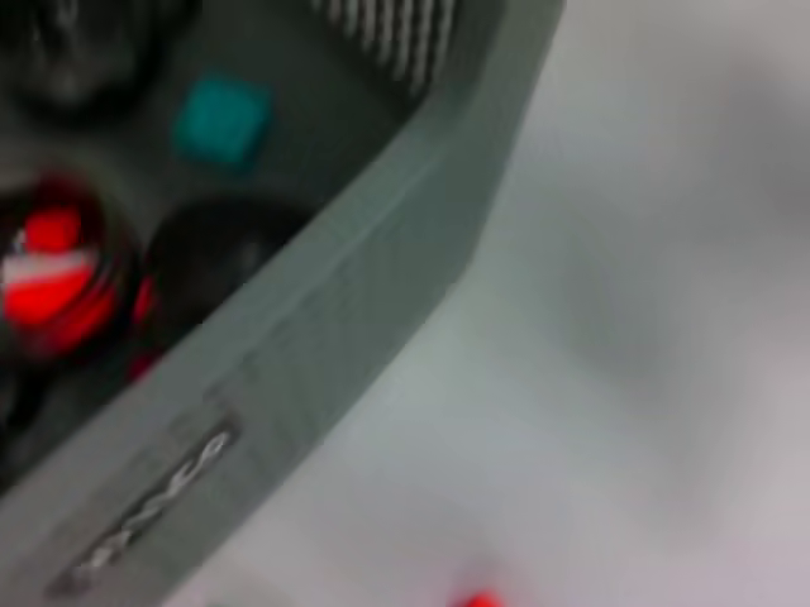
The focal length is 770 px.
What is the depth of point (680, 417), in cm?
33.0
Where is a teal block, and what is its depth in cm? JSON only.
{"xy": [220, 119], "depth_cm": 35.8}
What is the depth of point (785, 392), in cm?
33.6
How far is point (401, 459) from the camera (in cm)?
31.9
